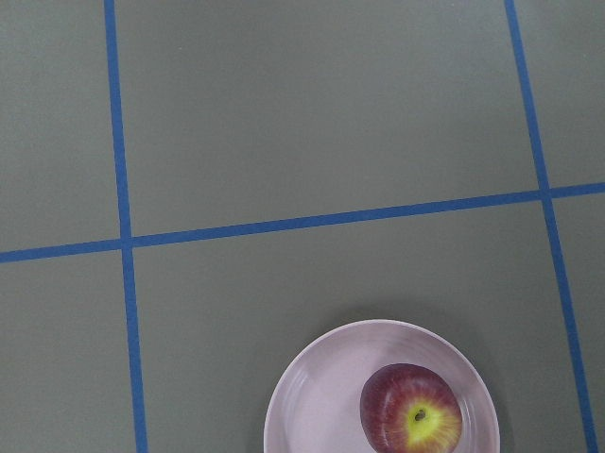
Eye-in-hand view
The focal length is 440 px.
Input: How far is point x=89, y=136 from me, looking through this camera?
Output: The image puts point x=89, y=136 at a depth of 0.422 m.
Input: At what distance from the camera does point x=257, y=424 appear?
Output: In this image, the depth of point x=257, y=424 is roughly 0.395 m.
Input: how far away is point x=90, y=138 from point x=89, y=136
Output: Point x=89, y=136 and point x=90, y=138 sit about 0.002 m from each other.
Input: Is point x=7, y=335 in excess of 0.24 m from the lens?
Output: yes
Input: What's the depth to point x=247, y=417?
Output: The camera is separated from point x=247, y=417 by 0.395 m.
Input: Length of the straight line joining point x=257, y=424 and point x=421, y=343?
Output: The vector from point x=257, y=424 to point x=421, y=343 has a length of 0.164 m.
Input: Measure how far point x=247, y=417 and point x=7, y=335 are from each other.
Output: A string stretched from point x=247, y=417 to point x=7, y=335 would measure 0.232 m.
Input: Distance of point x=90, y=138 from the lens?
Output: Point x=90, y=138 lies at roughly 0.422 m from the camera.
